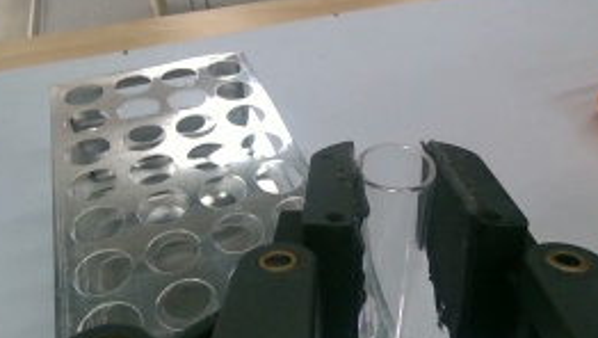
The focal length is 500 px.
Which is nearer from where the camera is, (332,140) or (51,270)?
(51,270)

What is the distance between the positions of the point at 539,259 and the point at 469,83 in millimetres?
351

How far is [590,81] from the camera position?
398 millimetres

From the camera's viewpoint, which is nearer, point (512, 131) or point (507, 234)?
point (507, 234)

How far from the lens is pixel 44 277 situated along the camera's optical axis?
0.864 ft

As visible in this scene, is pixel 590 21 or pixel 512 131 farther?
pixel 590 21

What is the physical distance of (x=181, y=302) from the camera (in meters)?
0.164

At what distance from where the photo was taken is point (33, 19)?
2.038 m

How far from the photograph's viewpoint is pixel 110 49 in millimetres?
478

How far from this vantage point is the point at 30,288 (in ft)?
0.850

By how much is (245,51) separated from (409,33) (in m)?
0.155

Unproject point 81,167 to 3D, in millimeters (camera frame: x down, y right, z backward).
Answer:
(0, -91, -217)

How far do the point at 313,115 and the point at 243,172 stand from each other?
0.541 ft

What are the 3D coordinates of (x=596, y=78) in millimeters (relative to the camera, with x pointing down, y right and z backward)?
(-77, 253, -400)

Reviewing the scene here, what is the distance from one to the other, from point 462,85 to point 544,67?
86 mm

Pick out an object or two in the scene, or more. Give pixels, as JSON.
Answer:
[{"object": "clear glass test tube", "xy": [393, 247]}]

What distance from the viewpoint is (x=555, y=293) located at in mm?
64

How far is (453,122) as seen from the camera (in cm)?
35.8
